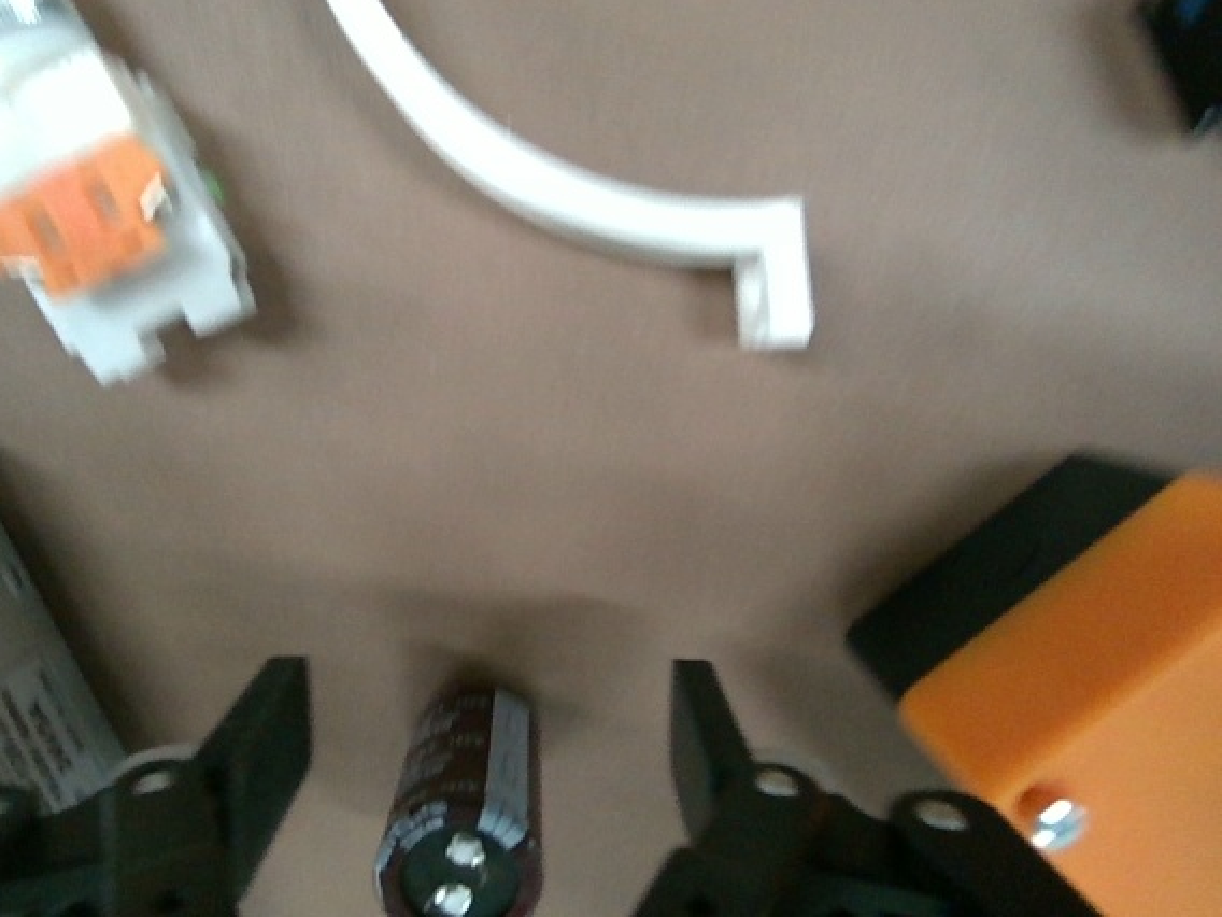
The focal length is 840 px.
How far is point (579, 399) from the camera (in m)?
0.179
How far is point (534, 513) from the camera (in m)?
0.182
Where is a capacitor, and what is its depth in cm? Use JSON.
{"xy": [459, 853], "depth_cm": 13.9}
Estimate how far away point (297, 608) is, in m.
0.184
